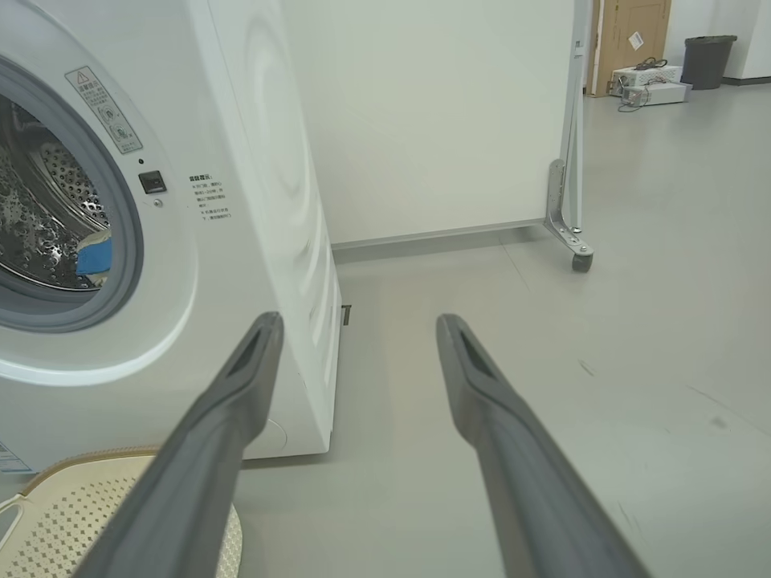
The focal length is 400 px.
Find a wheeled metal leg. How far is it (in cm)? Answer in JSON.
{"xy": [581, 250], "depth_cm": 94.1}
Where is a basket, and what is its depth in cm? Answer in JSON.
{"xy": [67, 502], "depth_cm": 53.2}
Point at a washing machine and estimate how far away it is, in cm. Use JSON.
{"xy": [78, 209], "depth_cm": 68.5}
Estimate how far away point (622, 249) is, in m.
1.022
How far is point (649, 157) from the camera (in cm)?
154.2
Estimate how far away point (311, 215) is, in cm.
70.0
